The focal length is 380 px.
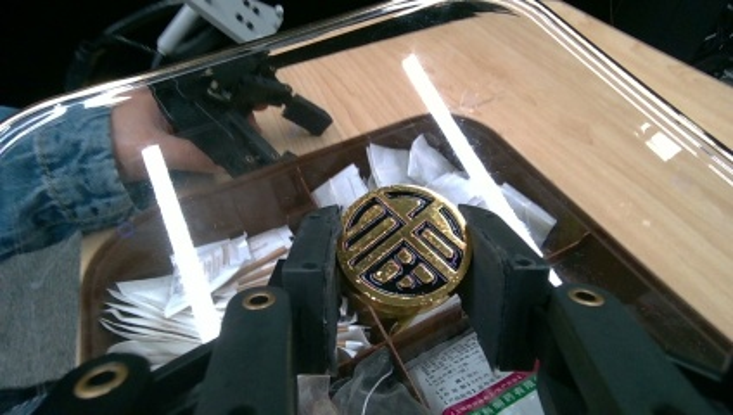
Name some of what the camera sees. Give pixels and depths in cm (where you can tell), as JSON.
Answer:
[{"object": "round gold tin", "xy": [401, 251]}, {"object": "red-and-green printed packet", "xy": [484, 383], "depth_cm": 16.8}]

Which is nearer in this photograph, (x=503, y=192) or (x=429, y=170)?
(x=503, y=192)

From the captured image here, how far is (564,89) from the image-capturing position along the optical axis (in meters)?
0.380

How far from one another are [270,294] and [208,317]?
139 mm

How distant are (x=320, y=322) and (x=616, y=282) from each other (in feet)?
0.610

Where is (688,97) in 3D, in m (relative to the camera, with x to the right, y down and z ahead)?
(0.314, -0.107, 0.363)

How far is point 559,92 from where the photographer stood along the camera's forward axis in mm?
376

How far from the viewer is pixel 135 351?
0.566 feet

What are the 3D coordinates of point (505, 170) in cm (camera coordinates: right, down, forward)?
(9.0, -2.4, 24.1)

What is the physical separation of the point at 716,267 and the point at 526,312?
0.270m

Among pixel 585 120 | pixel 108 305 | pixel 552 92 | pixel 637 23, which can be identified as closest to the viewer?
pixel 108 305

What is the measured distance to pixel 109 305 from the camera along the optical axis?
19.1 cm

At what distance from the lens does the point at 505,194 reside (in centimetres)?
23.0

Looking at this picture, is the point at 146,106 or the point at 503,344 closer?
the point at 503,344

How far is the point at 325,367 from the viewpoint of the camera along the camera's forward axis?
2.89 inches

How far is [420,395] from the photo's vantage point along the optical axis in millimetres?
159

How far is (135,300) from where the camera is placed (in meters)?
0.197

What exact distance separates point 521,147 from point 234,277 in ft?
0.843
